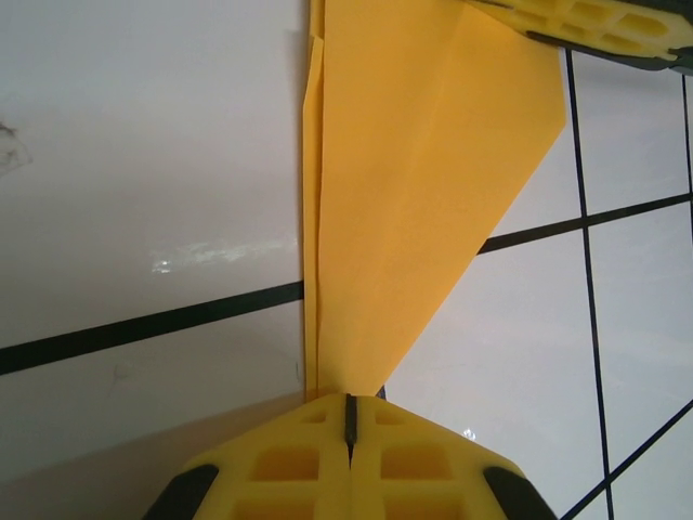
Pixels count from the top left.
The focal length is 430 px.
- How far is the spot at (431, 120) beyond the spot at (181, 287) as seen from the camera? Measure in millimetres. Format: JSON
- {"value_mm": 33}
- Judging from the image, how far is the spot at (181, 287) from the spot at (527, 306)? Measure in millimetres. Format: JSON
- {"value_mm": 105}
- Could you tell me how far apart the spot at (210, 406) and the paper @ (422, 184) really are? Measure in millimetres. Format: JSON
- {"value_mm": 71}
- Depth estimate for the spot at (437, 133), please. Measure in millimetres. Format: JSON
- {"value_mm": 112}
- Is the paper @ (422, 184) less than 300 mm from the camera? Format: JSON
- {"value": true}
